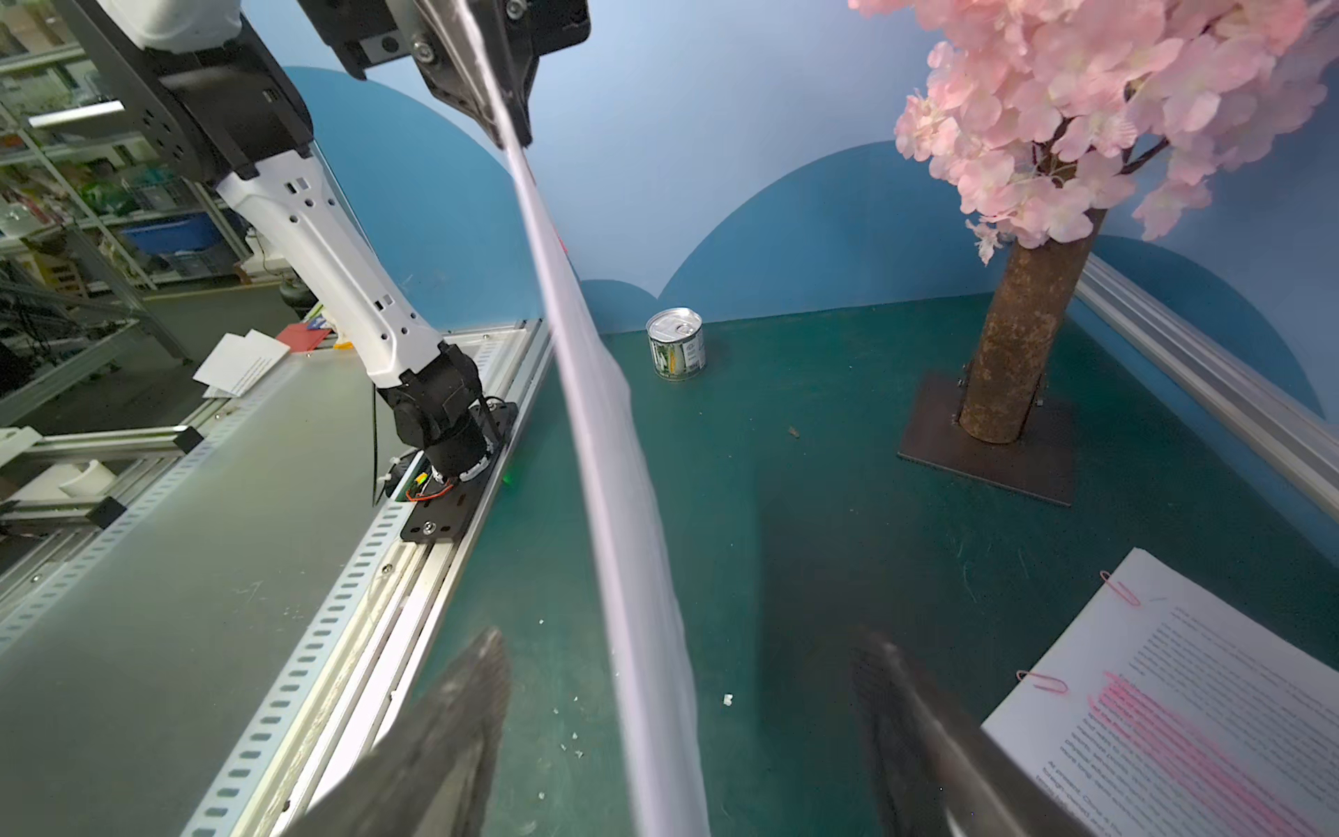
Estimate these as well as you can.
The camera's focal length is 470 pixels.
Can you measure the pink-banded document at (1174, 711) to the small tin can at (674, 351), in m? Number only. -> 0.520
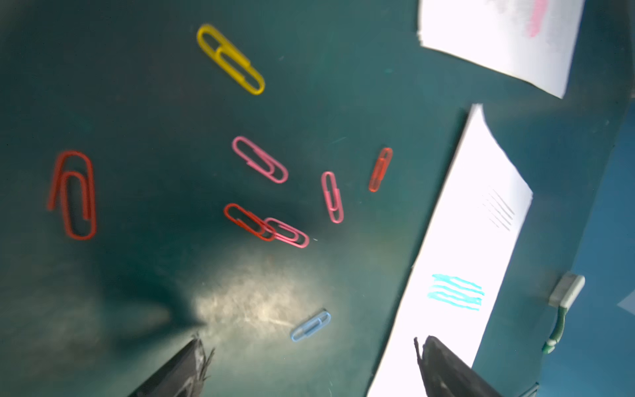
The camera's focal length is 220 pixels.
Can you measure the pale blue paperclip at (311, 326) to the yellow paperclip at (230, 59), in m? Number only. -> 0.141
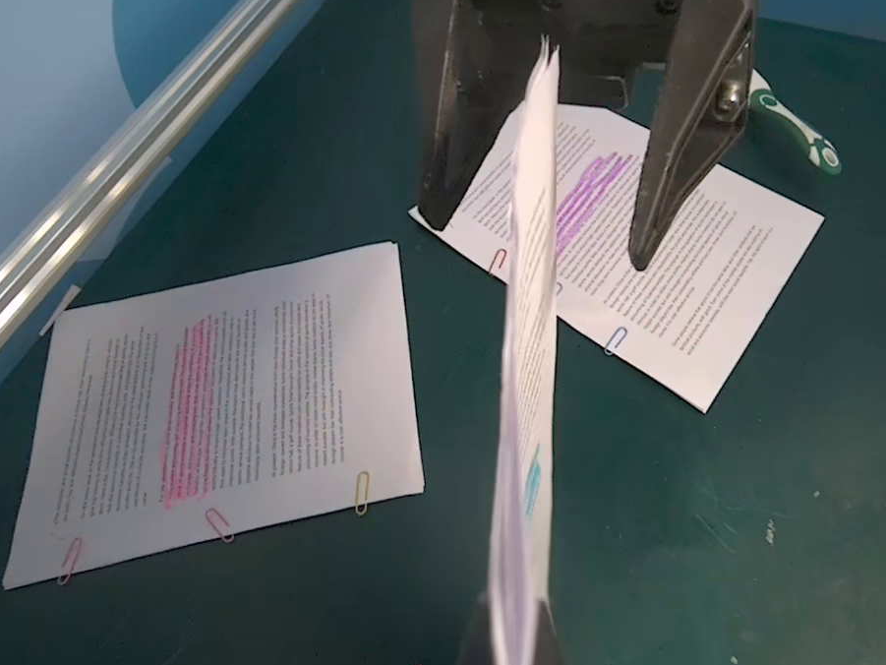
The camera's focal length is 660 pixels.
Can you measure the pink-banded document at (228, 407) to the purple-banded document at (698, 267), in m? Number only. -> 0.388
